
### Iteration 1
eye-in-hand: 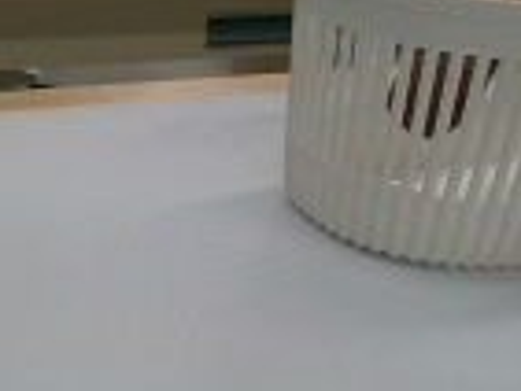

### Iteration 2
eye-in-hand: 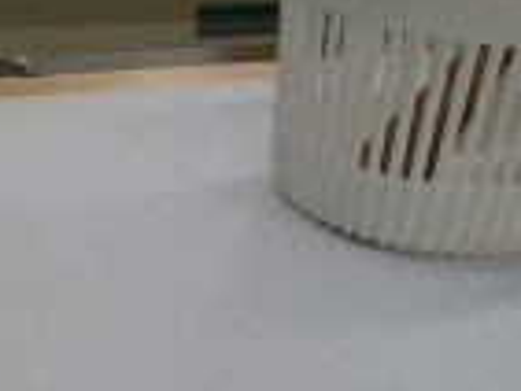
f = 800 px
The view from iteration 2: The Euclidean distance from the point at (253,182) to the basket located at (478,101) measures 11.1 cm.
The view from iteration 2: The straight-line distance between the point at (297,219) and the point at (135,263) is 7.6 cm.
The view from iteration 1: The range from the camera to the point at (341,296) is 28.3 cm.
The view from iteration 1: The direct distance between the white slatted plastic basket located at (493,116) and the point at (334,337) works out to 9.2 cm.
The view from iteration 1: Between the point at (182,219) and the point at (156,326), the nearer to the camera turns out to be the point at (156,326).
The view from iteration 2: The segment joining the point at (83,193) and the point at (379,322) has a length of 13.5 cm.
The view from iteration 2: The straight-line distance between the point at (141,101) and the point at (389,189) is 18.5 cm.
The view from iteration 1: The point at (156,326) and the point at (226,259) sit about 5.1 cm from each other.
